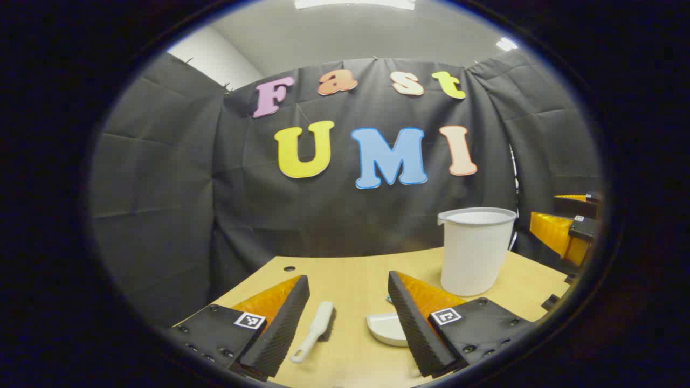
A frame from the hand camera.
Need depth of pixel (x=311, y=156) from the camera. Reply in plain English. Relative to the camera, pixel (x=311, y=156) sits at a depth of 943 mm.
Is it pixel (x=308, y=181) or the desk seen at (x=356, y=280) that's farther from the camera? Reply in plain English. Between pixel (x=308, y=181) and the desk seen at (x=356, y=280), the more distant from the lens is pixel (x=308, y=181).
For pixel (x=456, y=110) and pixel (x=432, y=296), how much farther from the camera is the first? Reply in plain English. The offset in depth of pixel (x=456, y=110) relative to pixel (x=432, y=296) is 722 mm.
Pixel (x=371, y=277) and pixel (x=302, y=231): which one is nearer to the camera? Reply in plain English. From the camera's viewpoint, the closer of pixel (x=371, y=277) and pixel (x=302, y=231) is pixel (x=371, y=277).
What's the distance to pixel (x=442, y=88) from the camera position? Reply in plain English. The depth of pixel (x=442, y=88) is 842 mm.
